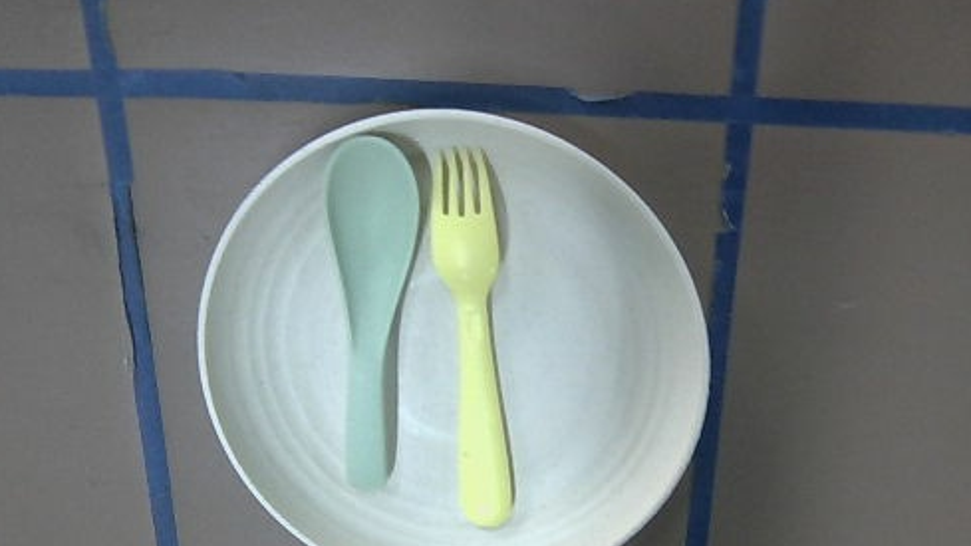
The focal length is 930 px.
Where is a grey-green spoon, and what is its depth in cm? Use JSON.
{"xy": [372, 185], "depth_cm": 34.2}
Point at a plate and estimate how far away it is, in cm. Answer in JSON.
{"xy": [596, 304], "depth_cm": 37.6}
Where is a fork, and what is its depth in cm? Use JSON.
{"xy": [463, 243], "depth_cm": 35.1}
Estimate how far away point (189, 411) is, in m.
0.398
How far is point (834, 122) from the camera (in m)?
0.352
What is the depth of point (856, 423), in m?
0.399
